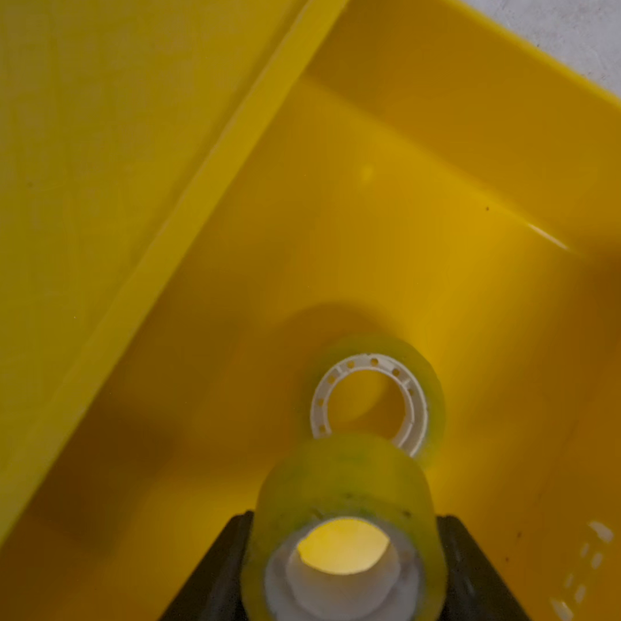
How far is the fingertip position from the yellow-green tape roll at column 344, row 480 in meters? 0.029 m
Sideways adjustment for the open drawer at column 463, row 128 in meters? Right by 0.035 m
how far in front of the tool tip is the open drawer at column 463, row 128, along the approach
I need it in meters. 0.068 m
